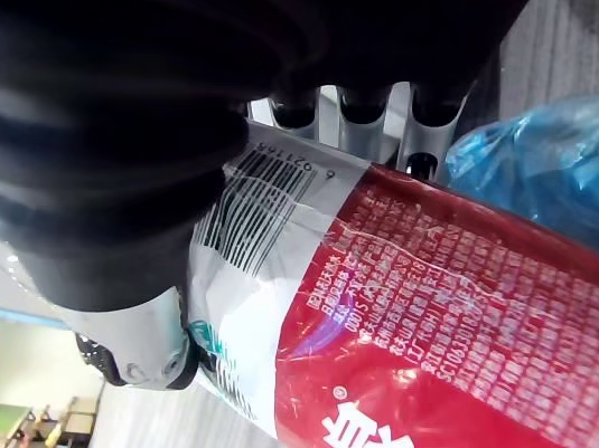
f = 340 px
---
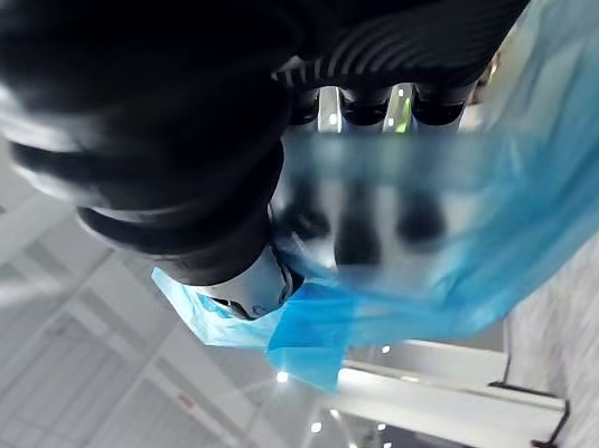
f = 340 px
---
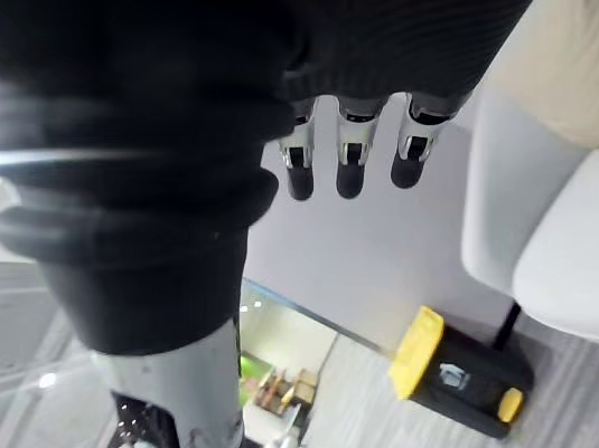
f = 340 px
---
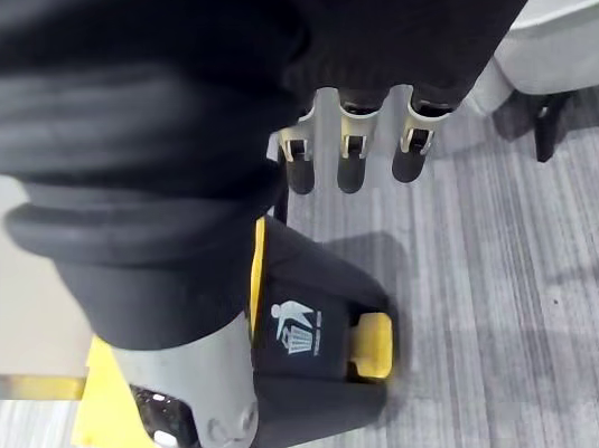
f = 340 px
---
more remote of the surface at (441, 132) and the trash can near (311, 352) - the surface at (441, 132)
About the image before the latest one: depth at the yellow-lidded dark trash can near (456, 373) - 122.7 centimeters
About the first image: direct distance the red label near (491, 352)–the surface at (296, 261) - 4.0 centimeters
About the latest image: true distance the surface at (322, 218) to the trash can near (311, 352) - 48.9 centimeters
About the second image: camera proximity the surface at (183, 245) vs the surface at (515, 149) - the surface at (183, 245)
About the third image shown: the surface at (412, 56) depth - 8.8 centimeters
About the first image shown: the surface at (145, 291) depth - 7.2 centimeters
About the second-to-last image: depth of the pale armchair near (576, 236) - 67.2 centimeters
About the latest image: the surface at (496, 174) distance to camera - 68.1 centimeters
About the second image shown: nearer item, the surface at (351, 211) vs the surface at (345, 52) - the surface at (345, 52)
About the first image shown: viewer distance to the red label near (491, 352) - 5.9 centimeters
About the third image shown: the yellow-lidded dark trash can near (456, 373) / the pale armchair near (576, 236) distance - 77.9 centimeters
